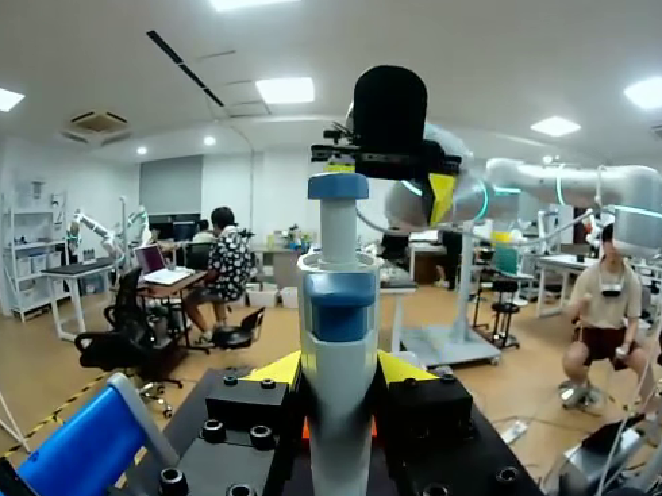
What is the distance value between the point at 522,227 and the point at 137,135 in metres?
7.098

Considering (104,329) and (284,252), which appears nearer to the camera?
(104,329)

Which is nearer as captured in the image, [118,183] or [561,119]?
[561,119]

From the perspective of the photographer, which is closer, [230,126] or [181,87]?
[181,87]

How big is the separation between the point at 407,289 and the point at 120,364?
1.798 metres

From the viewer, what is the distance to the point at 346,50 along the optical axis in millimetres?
2051

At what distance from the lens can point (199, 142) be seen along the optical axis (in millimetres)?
4306

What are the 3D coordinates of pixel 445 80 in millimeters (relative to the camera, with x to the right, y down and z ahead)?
(1173, -1735, 2432)

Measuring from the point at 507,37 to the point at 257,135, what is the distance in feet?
12.404

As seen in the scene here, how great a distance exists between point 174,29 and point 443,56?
2220 millimetres

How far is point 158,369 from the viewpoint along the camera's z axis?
1.884 metres

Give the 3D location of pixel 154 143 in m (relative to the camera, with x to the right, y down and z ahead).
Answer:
(-3.013, -1.764, 3.989)

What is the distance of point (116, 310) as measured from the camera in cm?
115.5

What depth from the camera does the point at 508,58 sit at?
174.6cm

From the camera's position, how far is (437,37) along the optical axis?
1.699 metres

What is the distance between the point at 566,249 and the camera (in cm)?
395.1

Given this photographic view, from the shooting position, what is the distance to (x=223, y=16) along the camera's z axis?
1.413 meters
